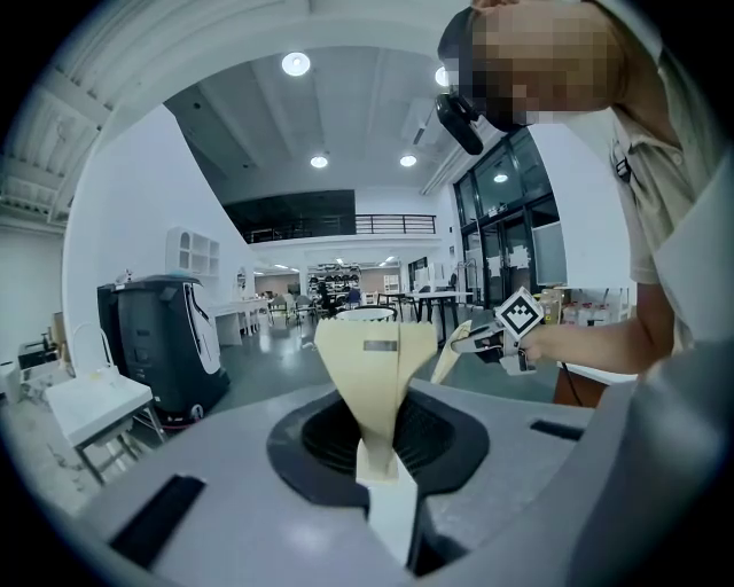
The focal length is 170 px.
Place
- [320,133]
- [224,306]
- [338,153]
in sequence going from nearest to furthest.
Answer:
[224,306] → [320,133] → [338,153]

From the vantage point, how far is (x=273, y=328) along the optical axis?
3996mm

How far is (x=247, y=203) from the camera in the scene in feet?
19.845

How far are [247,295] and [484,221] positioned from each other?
6720 millimetres

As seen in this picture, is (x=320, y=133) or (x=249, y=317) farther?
(x=320, y=133)

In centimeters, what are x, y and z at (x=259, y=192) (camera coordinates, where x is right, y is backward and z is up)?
(-420.0, -559.1, 390.5)

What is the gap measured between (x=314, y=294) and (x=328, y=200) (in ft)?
12.939

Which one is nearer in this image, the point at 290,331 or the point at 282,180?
the point at 290,331

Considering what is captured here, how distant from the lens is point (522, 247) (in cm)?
322.5

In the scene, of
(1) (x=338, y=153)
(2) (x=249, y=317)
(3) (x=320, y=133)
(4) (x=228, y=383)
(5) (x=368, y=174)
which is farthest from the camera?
(5) (x=368, y=174)

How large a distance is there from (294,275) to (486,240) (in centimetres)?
863.1

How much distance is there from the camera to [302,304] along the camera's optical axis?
14.661 ft

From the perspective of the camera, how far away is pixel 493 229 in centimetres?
411.1

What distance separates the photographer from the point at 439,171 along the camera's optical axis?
4.966 meters

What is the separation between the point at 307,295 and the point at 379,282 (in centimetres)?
326.4

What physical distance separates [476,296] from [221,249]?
22.615 feet

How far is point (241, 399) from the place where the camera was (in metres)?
1.156

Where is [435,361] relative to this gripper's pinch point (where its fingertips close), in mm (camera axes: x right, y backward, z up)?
(760, -1702, -742)

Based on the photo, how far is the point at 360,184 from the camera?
19.779ft

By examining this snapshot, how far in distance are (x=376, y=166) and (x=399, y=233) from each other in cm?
283.0

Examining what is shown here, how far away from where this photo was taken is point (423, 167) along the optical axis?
18.822 ft

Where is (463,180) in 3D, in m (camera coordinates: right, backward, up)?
(3.387, -5.015, 3.913)

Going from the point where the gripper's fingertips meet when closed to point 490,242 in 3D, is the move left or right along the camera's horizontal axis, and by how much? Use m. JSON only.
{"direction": "right", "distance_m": 3.575}

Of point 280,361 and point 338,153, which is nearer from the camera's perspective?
point 280,361

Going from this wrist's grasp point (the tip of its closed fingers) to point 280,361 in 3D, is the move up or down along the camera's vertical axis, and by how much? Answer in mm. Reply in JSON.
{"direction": "down", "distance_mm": 864}

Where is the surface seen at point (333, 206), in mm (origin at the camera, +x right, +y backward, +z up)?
(-1458, -6895, 3627)

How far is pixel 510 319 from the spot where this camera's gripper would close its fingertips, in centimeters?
30.6
